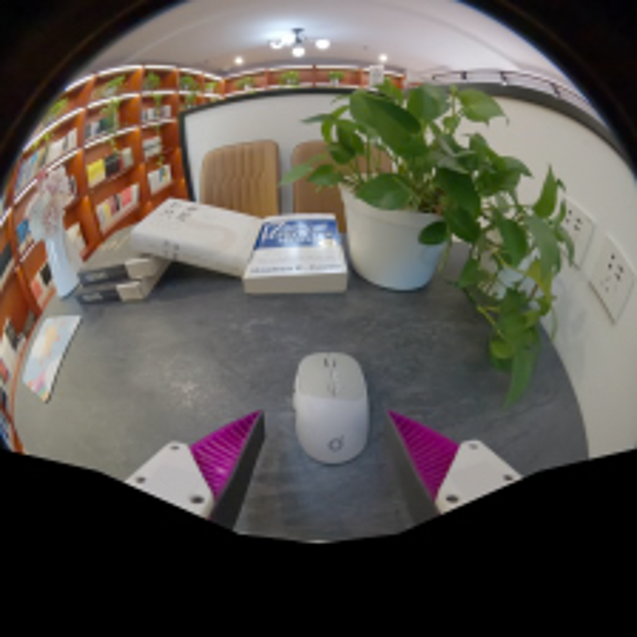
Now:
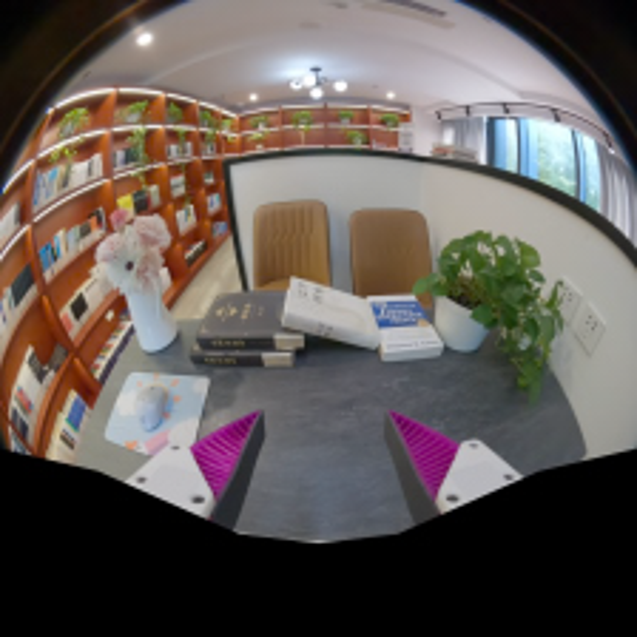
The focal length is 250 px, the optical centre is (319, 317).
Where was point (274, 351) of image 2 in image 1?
[127, 281]
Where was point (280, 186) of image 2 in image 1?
[233, 130]
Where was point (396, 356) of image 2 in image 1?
[265, 286]
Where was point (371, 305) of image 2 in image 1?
[262, 225]
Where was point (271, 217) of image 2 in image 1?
[220, 160]
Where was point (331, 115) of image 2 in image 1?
[320, 75]
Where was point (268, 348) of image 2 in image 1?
[124, 278]
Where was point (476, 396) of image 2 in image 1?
[396, 365]
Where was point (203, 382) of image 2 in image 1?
[76, 320]
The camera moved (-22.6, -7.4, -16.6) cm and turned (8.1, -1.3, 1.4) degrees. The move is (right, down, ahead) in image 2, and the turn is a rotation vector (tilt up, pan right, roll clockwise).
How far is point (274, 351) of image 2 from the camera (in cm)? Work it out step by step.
Same point in image 1: (127, 281)
Lens distortion: too large to triangulate
Estimated depth ≈ 50.1 cm
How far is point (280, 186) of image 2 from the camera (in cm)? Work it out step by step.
Same point in image 1: (233, 130)
Lens distortion: too large to triangulate
Estimated depth ≈ 125.5 cm
